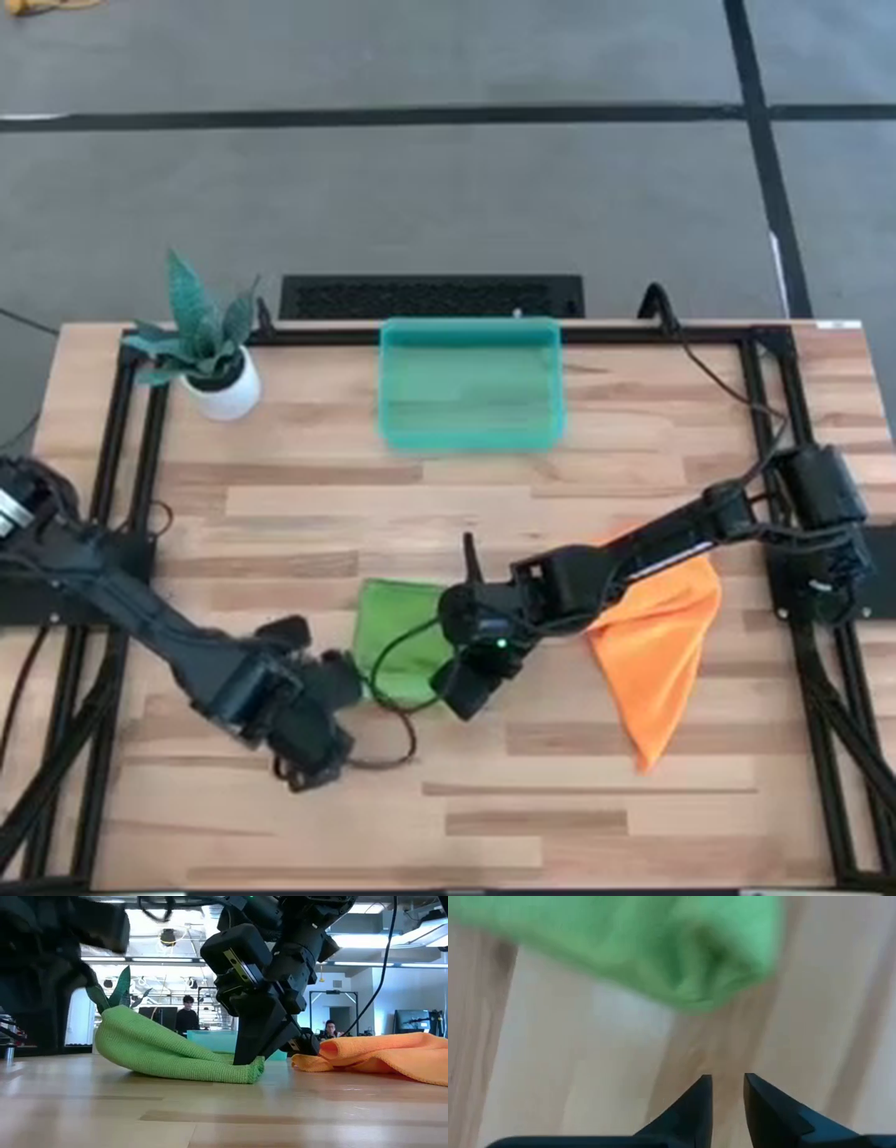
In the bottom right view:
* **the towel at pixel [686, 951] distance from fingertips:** 6.8 centimetres.
